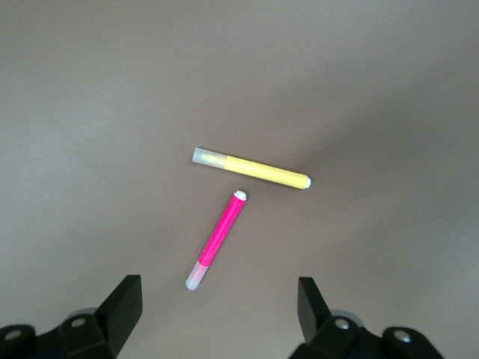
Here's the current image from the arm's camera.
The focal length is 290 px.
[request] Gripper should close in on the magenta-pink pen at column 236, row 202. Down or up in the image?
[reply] up
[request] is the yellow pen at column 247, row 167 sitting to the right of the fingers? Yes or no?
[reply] yes
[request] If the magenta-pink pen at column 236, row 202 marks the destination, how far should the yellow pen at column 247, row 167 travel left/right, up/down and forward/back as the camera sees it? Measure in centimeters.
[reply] 1.2 cm to the left / 3.8 cm down / 0.9 cm forward
